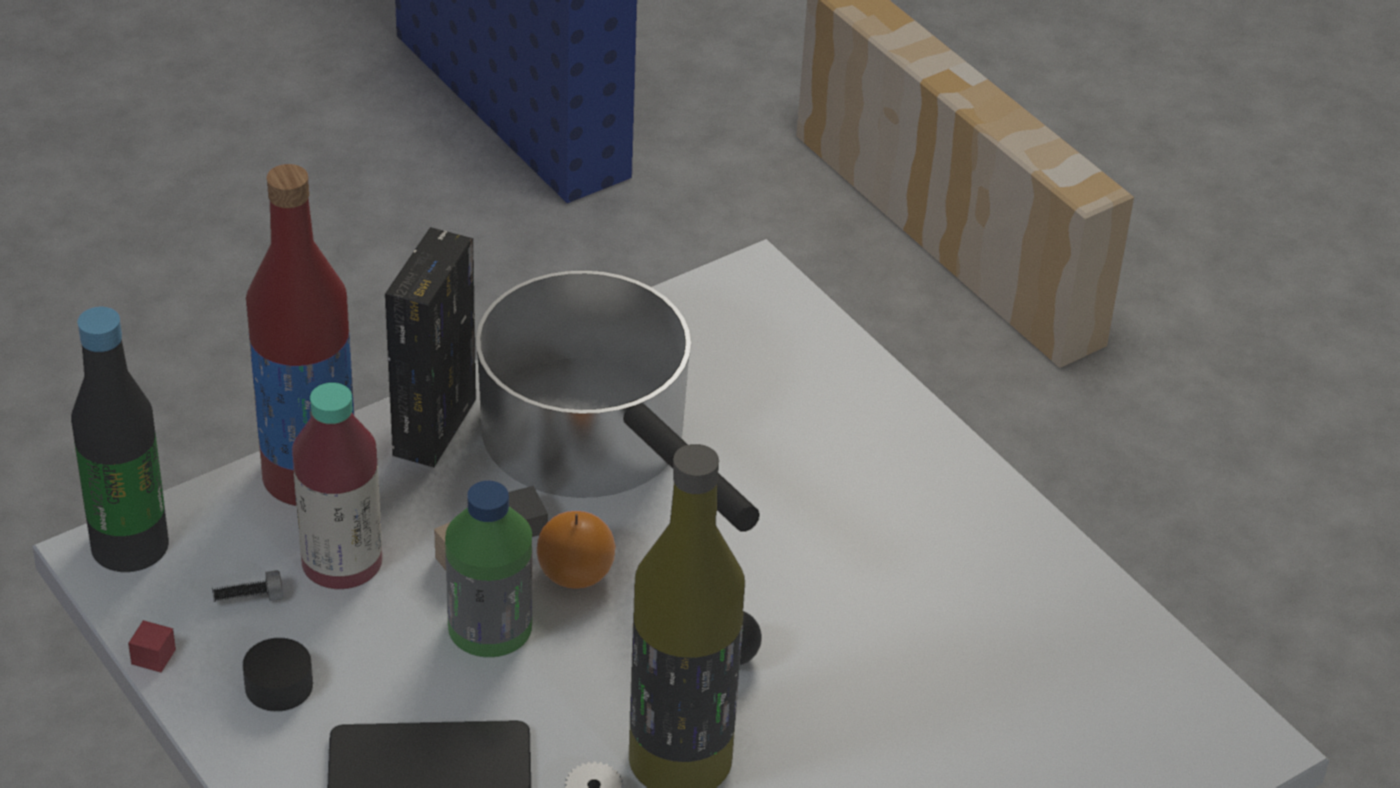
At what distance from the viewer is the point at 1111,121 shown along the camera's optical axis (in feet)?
12.66

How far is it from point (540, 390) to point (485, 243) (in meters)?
1.30

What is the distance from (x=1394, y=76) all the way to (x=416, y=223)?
1.39 metres

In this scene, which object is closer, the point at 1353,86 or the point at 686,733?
the point at 686,733

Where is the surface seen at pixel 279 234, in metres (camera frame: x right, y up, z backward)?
(-0.308, 0.117, -2.073)

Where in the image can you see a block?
(152, 646)

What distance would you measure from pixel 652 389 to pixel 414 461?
0.21m

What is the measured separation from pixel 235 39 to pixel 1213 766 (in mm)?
2244

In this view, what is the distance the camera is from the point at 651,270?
141.29 inches

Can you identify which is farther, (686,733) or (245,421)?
(245,421)

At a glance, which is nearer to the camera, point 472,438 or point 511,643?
point 511,643

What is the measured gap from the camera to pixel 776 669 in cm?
212.3

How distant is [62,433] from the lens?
3.33 meters

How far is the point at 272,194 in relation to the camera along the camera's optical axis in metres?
2.05

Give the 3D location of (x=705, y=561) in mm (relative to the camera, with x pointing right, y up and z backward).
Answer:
(4, -112, -1891)

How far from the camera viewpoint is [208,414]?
132.36 inches

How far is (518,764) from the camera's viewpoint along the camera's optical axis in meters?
2.04

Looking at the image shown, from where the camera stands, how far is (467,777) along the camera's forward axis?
2025mm
